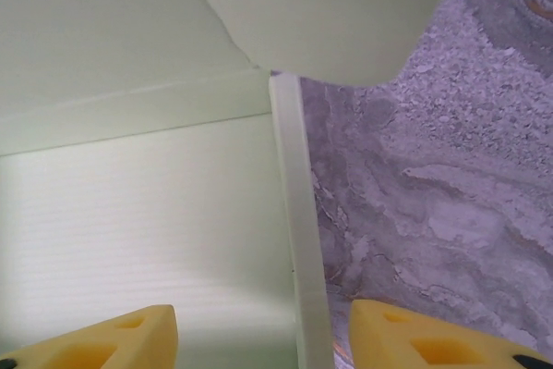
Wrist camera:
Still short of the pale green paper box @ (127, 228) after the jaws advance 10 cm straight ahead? no
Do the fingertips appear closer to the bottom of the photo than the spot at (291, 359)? no
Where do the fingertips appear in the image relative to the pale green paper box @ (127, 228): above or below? below
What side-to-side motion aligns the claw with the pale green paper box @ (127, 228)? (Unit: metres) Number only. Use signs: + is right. -0.056
